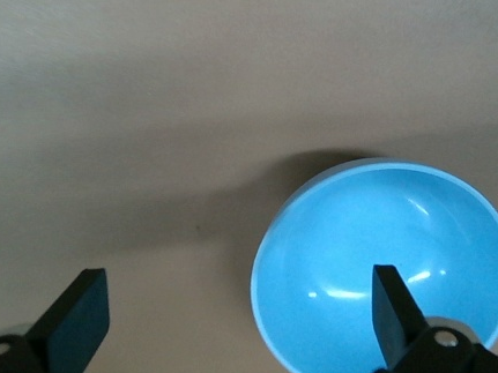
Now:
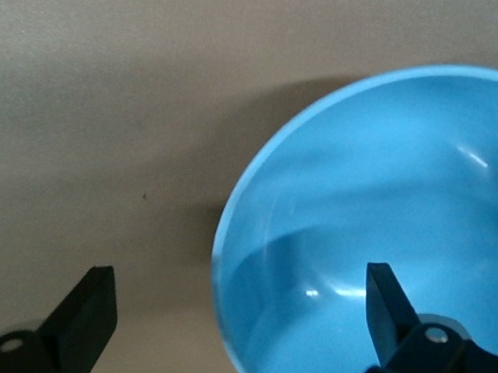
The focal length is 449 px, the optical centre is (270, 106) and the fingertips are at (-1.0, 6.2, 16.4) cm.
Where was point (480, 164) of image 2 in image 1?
[424, 213]
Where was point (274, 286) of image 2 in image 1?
[289, 290]
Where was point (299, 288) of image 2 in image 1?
[304, 291]
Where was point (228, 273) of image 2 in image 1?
[260, 281]
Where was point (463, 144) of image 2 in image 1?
[415, 201]
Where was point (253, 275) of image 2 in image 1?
[276, 282]
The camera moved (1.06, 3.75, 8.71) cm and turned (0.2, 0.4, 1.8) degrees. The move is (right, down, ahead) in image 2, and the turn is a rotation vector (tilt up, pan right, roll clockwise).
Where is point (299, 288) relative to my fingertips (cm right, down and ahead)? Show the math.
Match in image 1: (304, 291)
Lens distortion: small
Without the rotation = (304, 291) rotated by (-0.2, -0.4, -1.8) degrees = (307, 292)
Shift in x = 307 - 299 = 8 px, too small to triangulate
Estimated depth ≈ 18.4 cm
Right of the camera = (x - centre x) * depth / focal length = (299 - 270) * 18.4 / 449 = 1.2 cm
Down from the camera = (y - centre y) * depth / focal length = (288 - 106) * 18.4 / 449 = 7.5 cm
Offset = (right, down, depth) - fingertips = (1.2, 7.5, 18.4) - (-1.0, 6.2, 16.4) = (2.2, 1.3, 2.0) cm
If I closed now, would that point be between the fingertips? no
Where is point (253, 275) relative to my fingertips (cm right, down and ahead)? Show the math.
Match in image 1: (276, 282)
Lens distortion: small
Without the rotation = (276, 282) rotated by (-0.2, -0.4, -1.8) degrees = (278, 284)
Shift in x = 278 - 253 = 25 px
Pixels from centre = 278 - 270 = 8 px
Depth = (focal length * move right - pixels from centre * move ahead) / shift = (449 * 1.06 - 8 * 8.71) / 25 = (475.94 - 69.68) / 25 = 406.26 / 25 = 16.3 cm
Right of the camera = (x - centre x) * depth / focal length = (253 - 270) * 16.3 / 449 = -0.6 cm
Down from the camera = (y - centre y) * depth / focal length = (275 - 106) * 16.3 / 449 = 6.1 cm
Offset = (right, down, depth) - fingertips = (-0.6, 6.1, 16.3) - (-1.0, 6.2, 16.4) = (0.4, -0.1, -0.1) cm
If I closed now, would that point be between the fingertips? yes
